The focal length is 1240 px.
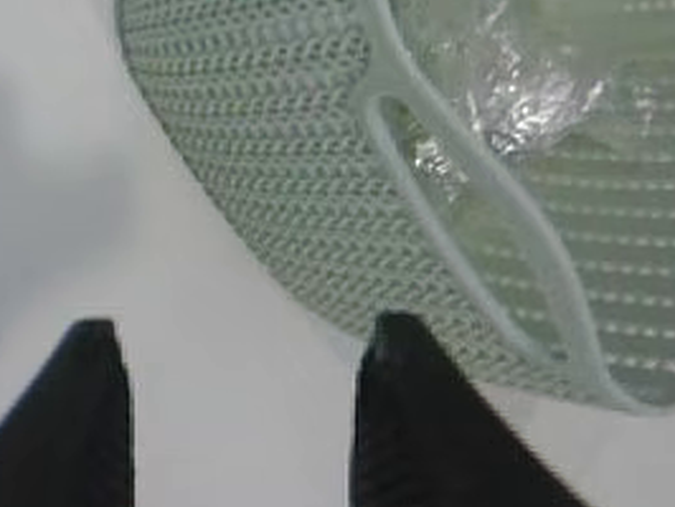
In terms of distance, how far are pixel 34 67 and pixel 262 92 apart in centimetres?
5.6

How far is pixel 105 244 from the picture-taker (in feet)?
0.899

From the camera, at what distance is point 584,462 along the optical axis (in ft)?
1.315

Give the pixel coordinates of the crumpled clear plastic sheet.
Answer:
[513, 77]

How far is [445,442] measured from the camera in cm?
9.5

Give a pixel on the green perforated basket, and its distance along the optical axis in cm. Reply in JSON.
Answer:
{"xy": [272, 13], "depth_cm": 22.6}

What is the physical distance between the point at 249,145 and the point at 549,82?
0.148 m

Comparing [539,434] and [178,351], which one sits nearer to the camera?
[178,351]

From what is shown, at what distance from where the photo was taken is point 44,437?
0.094m

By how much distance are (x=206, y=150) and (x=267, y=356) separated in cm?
6.2

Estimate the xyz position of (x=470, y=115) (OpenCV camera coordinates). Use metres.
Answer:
(0.038, -0.040, 0.358)

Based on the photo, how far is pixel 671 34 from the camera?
375mm

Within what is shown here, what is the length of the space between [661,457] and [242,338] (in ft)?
0.616

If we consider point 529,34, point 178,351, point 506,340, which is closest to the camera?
point 506,340

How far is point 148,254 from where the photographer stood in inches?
11.13

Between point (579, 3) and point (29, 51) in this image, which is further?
point (579, 3)

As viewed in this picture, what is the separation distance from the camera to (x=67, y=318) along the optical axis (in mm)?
267

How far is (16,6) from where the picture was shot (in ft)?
0.850

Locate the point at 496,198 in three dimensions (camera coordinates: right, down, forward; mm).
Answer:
(28, -10, 221)
